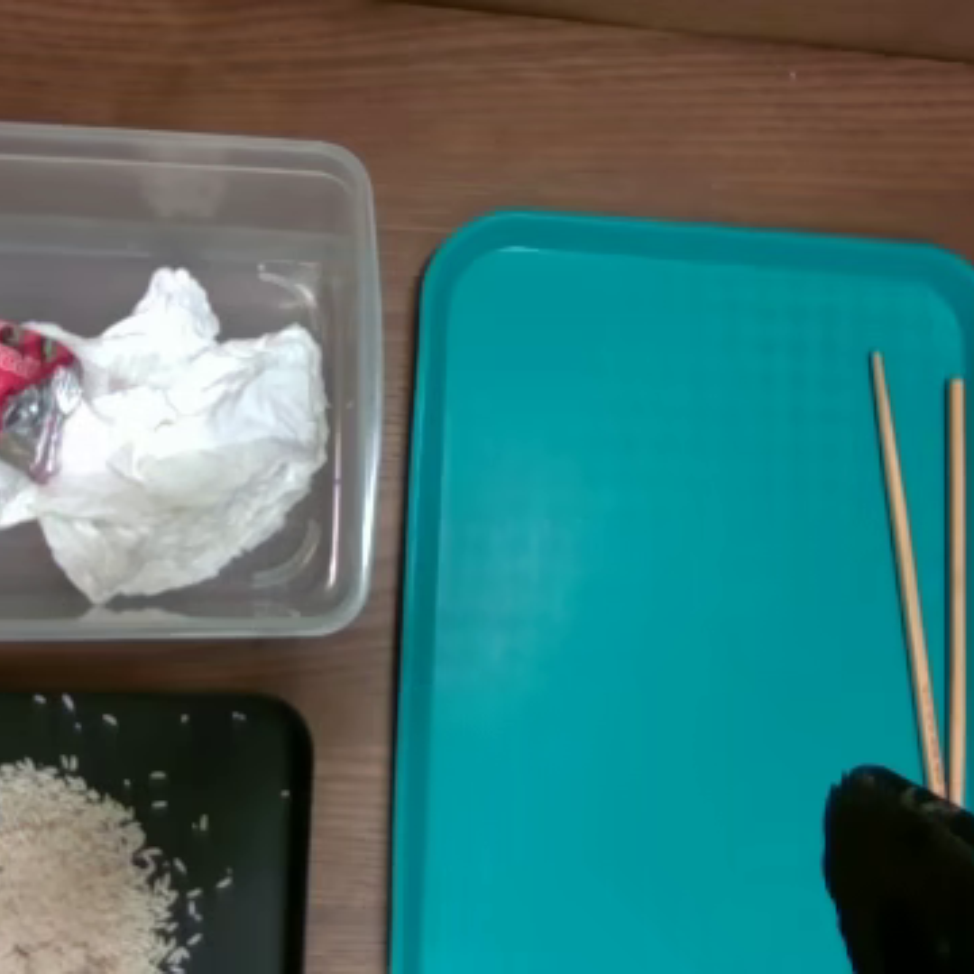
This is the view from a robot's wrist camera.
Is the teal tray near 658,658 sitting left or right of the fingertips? Right, that's it.
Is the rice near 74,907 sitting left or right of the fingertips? Left, that's it.
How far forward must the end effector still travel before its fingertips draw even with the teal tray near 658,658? Something like 11 inches.
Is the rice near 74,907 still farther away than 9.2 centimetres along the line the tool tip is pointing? yes
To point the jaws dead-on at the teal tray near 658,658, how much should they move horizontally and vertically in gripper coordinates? Move 5 inches right and 7 inches down.
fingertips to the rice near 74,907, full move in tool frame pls The gripper should go 6 inches left, 10 inches down and 8 inches forward.
